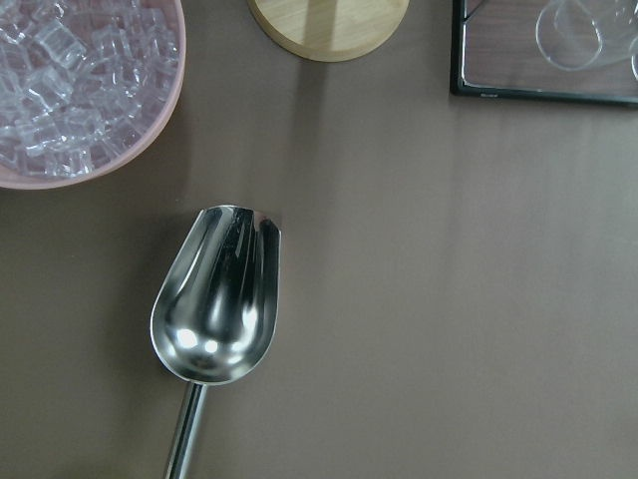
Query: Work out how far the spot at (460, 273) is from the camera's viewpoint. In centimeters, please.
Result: About 44 centimeters.
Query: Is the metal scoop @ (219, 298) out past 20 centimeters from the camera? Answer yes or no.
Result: Yes.
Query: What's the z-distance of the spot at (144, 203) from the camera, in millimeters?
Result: About 400 millimeters.
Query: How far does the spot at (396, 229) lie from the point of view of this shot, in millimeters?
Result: About 428 millimeters.
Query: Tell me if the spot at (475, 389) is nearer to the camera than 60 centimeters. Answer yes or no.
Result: Yes.
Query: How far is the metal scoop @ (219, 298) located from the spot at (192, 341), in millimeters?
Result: About 40 millimeters.
